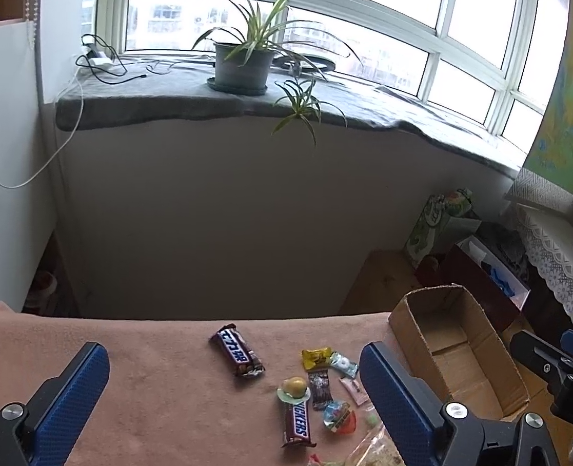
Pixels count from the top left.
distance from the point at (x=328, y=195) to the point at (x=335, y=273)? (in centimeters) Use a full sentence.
Measured in 3D, the distance from the point at (x=328, y=195) to the point at (x=335, y=273) is 33.9cm.

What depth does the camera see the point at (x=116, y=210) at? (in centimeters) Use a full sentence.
The point at (x=116, y=210) is at a depth of 71.1cm.

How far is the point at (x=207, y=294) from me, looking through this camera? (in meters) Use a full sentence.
In this image, the depth of the point at (x=207, y=294) is roughly 0.993m.

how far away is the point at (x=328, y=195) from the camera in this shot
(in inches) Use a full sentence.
The camera is separated from the point at (x=328, y=195) by 34.3in.

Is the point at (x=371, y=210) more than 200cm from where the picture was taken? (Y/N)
N

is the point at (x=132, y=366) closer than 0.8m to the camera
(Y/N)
Y

